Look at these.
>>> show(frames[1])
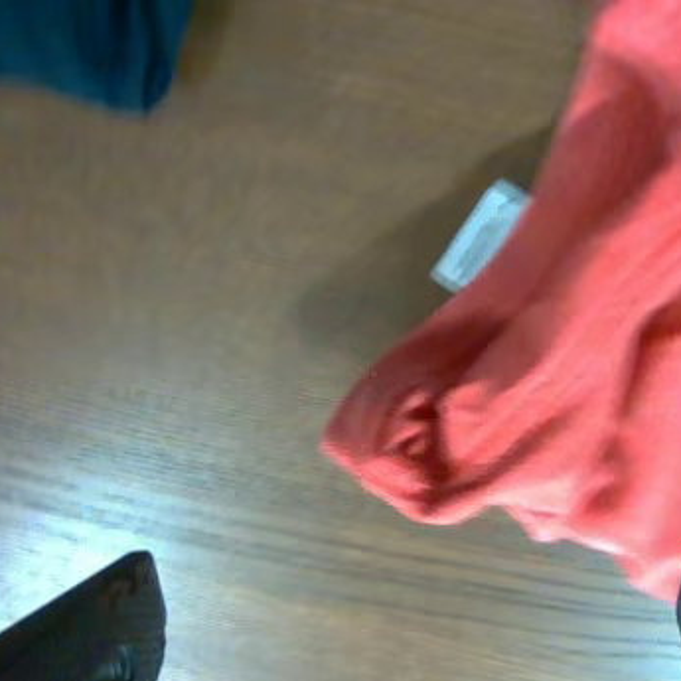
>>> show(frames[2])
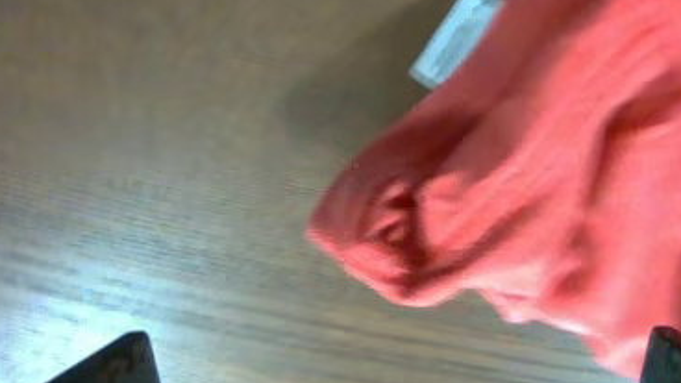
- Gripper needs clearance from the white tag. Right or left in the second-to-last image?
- Left
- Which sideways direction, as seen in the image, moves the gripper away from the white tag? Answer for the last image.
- Left
